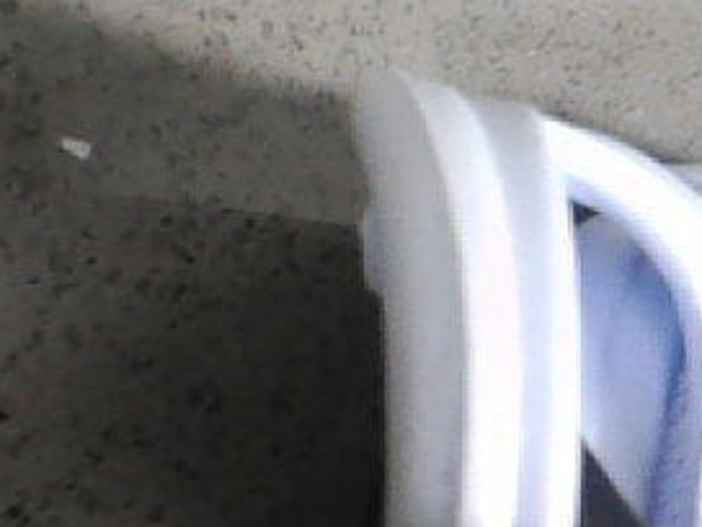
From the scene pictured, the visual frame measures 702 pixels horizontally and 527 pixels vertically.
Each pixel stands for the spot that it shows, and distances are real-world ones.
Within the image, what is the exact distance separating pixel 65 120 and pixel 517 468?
99 mm

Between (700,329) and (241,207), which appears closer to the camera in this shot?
(700,329)

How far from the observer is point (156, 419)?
185 mm

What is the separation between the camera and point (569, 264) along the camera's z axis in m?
0.109

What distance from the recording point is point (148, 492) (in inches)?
7.19

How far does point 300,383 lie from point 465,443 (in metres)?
0.113

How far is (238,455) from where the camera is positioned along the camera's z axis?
197mm

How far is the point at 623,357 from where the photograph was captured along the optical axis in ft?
0.608

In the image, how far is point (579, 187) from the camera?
5.78 inches

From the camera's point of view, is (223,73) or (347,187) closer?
(223,73)

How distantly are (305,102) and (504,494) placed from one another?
5.03 inches

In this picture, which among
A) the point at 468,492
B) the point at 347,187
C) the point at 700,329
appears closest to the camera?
the point at 468,492

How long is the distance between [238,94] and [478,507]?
0.118 metres

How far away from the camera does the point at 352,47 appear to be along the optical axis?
0.744 feet

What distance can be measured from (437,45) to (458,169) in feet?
0.464

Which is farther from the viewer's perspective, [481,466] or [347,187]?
[347,187]

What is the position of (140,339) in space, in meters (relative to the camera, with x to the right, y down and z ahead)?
(-0.030, 0.011, 0.184)

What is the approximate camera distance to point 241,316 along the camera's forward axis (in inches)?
7.87

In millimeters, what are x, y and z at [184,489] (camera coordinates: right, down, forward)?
(-24, 33, 188)

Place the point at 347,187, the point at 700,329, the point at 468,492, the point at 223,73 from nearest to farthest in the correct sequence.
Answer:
the point at 468,492 → the point at 700,329 → the point at 223,73 → the point at 347,187

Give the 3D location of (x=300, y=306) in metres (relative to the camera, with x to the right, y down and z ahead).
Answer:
(-0.008, 0.007, 0.211)

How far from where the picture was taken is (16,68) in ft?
0.558
